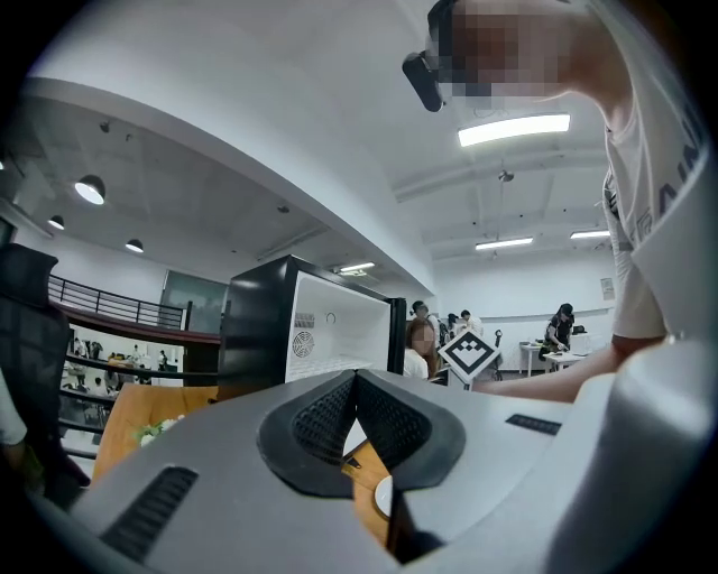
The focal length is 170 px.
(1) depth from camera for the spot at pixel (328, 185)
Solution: ~1.47 meters.
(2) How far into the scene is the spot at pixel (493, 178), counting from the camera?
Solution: ~1.95 meters.
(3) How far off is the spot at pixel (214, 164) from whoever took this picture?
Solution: ~1.57 meters.
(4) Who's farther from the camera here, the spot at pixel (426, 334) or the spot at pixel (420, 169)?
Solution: The spot at pixel (420, 169).
